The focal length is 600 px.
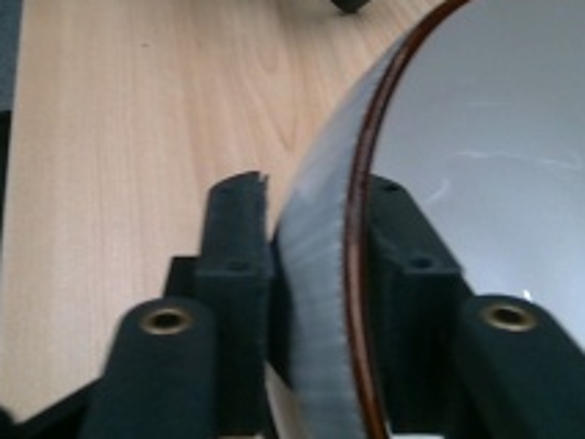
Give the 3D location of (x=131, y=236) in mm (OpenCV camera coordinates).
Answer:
(-65, 7, 240)

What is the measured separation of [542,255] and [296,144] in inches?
4.62

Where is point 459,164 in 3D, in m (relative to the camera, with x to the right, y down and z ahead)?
(0.046, -0.016, 0.168)

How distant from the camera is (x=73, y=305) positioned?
0.23m

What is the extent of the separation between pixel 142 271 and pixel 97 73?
0.12 m

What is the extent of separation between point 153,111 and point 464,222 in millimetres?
160

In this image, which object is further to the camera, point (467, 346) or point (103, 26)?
point (103, 26)

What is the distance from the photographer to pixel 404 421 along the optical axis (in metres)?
0.08

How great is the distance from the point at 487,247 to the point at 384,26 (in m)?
0.16

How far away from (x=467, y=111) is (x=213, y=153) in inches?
5.11

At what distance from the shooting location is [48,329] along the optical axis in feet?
0.72

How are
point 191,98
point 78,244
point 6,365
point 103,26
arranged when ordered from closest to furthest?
point 6,365 < point 78,244 < point 191,98 < point 103,26

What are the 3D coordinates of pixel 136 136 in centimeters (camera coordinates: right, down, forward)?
(-7.1, -3.8, 26.7)

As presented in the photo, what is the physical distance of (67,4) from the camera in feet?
1.04

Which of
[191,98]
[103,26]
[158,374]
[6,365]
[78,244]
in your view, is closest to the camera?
[158,374]

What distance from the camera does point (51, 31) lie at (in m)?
0.31

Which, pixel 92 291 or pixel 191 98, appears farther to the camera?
pixel 191 98

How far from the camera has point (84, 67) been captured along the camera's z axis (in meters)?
0.29

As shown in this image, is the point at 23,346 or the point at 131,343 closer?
the point at 131,343

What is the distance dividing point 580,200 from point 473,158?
3.4 centimetres

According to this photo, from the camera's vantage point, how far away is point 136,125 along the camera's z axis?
0.27m

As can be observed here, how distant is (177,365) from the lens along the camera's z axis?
0.06m

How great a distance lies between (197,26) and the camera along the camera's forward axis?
30.5 centimetres
